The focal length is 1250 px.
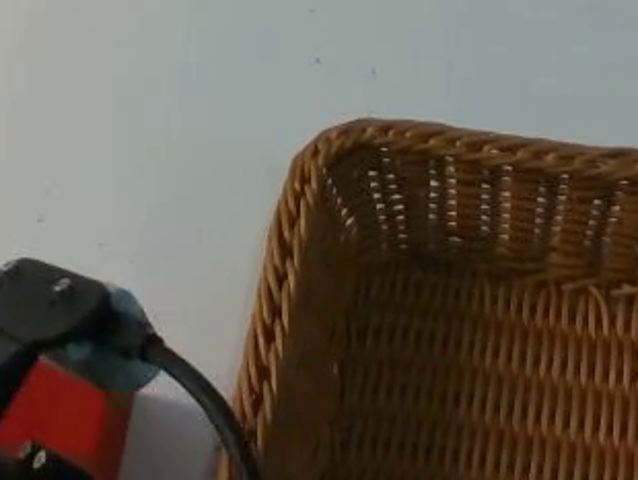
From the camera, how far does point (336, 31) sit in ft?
2.07

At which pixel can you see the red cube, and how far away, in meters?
(60, 423), 0.460 meters

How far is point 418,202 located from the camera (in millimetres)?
533

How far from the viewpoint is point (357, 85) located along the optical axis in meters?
0.61

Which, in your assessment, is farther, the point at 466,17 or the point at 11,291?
the point at 466,17

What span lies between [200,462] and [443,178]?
0.15 m

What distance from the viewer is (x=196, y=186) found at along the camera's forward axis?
22.85 inches

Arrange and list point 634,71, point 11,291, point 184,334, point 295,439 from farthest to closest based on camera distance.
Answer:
point 634,71
point 184,334
point 295,439
point 11,291

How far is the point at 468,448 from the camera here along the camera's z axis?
1.665ft

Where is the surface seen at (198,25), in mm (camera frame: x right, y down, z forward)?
(-61, -108, 634)

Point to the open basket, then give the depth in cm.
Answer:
[552, 435], 50.9 cm

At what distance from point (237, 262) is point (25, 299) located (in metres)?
0.19

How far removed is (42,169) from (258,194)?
0.10 metres

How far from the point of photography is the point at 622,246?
53.2 cm

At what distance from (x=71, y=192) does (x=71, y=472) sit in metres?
0.24

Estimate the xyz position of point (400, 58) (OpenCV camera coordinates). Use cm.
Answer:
(4.0, -8.9, 62.2)

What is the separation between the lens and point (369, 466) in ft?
1.65

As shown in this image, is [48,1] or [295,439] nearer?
[295,439]

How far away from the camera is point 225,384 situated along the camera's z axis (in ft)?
1.73
